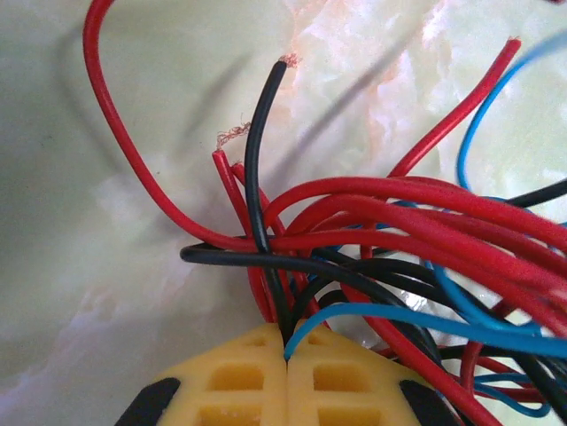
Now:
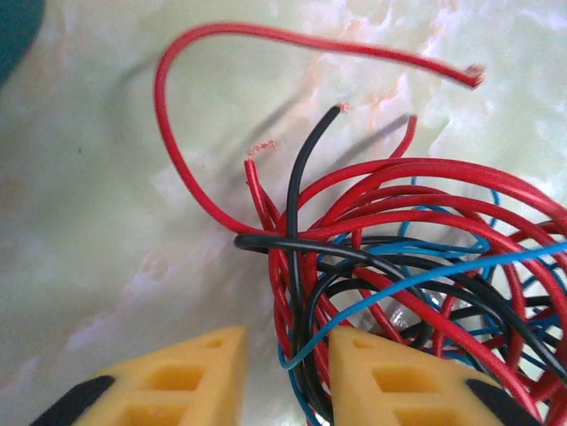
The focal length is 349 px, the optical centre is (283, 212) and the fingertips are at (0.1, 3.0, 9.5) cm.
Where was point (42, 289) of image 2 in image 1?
out of view
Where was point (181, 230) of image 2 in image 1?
[132, 256]
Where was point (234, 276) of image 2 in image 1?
[203, 311]
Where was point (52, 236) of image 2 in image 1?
out of view
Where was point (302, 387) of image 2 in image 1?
out of view
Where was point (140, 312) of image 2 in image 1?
[81, 363]
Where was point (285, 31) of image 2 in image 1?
out of view
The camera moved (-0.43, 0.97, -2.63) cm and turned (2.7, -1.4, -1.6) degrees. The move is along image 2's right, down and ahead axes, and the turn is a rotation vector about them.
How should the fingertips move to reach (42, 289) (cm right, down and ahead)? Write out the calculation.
Match in image 1: out of view, so can't triangulate
Depth ≈ 11.6 cm
Right of the camera = (x - centre x) · depth / focal length = (42 - 283) · 11.6 / 349 = -8.0 cm
Down from the camera = (y - centre y) · depth / focal length = (289 - 212) · 11.6 / 349 = 2.6 cm
From the fingertips = (right, down, depth) - fingertips = (-8.0, 2.6, 11.6) - (0.1, 3.0, 9.5) = (-8.1, -0.4, 2.1) cm
Between the fingers? no
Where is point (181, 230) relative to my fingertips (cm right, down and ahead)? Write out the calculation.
Match in image 1: (132, 256)
Lens distortion: small
With the camera's turn undone = (132, 256) rotated by (-2.7, 1.4, 1.6) degrees = (140, 268)
Parallax in x = 140 - 181 = -41 px
Pixels from centre = 140 - 283 = -143 px
Depth = (focal length · move right - pixels from centre · move ahead) / parallax = (349 · (-0.43) - (-143) · (-2.63)) / (-41) = (-150.07 - 376.09) / (-41) = -526.16 / (-41) = 12.8 cm
Right of the camera = (x - centre x) · depth / focal length = (181 - 283) · 12.8 / 349 = -3.7 cm
Down from the camera = (y - centre y) · depth / focal length = (230 - 212) · 12.8 / 349 = 0.7 cm
From the fingertips = (right, down, depth) - fingertips = (-3.7, 0.7, 12.8) - (0.1, 3.0, 9.5) = (-3.8, -2.3, 3.3) cm
Between the fingers? no
